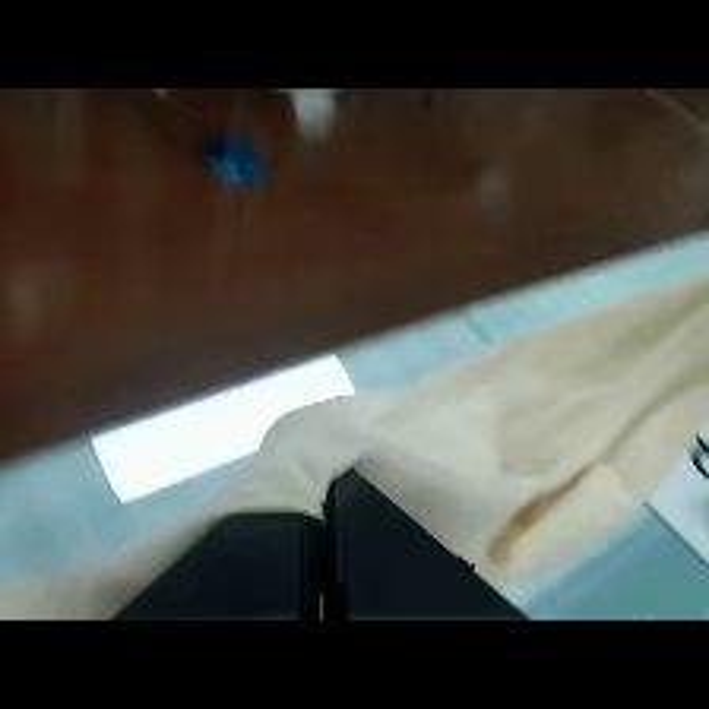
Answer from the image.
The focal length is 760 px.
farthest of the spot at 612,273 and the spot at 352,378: spot at 612,273
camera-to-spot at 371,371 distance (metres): 0.937
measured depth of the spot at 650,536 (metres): 0.948
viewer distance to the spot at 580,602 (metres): 0.845
